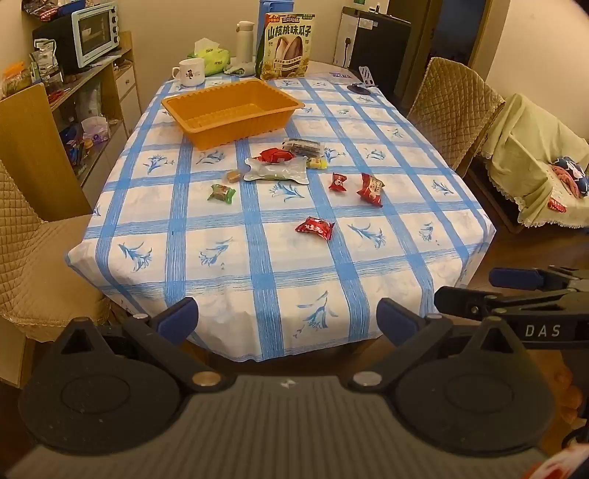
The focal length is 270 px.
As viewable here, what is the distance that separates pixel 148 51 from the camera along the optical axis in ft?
3.888

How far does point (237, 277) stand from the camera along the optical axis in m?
0.347

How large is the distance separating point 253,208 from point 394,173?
315mm

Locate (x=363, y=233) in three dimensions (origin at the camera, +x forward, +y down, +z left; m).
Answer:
(0.420, 0.001, -0.120)

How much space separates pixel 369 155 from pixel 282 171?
0.227 meters

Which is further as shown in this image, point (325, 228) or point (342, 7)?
point (342, 7)

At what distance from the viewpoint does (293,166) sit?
47.3cm

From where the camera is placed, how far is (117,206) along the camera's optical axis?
0.404 metres

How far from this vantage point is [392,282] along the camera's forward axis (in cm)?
36.7

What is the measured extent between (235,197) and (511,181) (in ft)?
6.885

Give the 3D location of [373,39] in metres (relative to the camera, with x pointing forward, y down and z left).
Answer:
(1.062, -0.959, -0.423)

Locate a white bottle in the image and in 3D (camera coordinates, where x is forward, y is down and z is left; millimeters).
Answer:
(244, 41), at (878, -754, 168)

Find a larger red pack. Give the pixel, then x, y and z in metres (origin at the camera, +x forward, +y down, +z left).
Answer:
(371, 189), at (0.454, -0.075, -0.145)

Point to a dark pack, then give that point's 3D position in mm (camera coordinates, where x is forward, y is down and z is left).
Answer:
(302,145), at (526, -174, -30)

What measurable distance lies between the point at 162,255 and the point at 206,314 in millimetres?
109

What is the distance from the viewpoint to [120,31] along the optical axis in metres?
1.025

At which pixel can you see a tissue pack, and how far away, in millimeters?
(209,56), 795 millimeters

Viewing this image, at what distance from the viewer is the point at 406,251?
40.6cm

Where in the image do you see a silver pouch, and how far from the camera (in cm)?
(275,170), 46.5 cm

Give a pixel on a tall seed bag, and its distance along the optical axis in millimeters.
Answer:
[287, 46], 754 millimeters

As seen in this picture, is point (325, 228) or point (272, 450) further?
point (325, 228)

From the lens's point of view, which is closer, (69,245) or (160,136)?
(160,136)

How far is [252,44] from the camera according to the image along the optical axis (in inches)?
35.64
